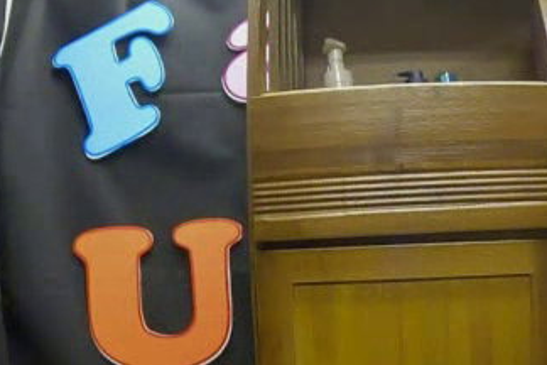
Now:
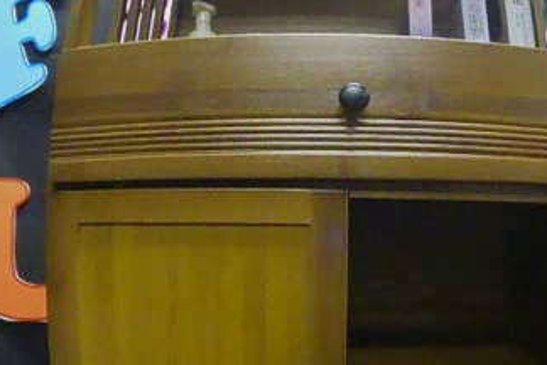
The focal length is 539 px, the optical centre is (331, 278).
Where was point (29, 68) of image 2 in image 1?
[139, 110]
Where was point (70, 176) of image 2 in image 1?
[282, 234]
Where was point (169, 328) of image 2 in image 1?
out of view
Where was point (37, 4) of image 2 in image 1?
[139, 42]
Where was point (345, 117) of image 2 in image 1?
out of view
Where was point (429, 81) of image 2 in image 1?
out of view
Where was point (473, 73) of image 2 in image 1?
out of view
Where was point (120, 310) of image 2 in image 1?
out of view
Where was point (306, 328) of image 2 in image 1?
out of view
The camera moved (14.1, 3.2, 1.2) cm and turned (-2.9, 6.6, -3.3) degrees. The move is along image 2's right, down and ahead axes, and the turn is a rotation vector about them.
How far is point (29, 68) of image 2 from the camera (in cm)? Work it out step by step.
Match in image 1: (139, 110)
Lens distortion: too large to triangulate
Depth: about 86.2 cm
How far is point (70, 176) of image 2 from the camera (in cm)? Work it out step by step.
Match in image 1: (282, 234)
Lens distortion: too large to triangulate
Depth: about 43.5 cm
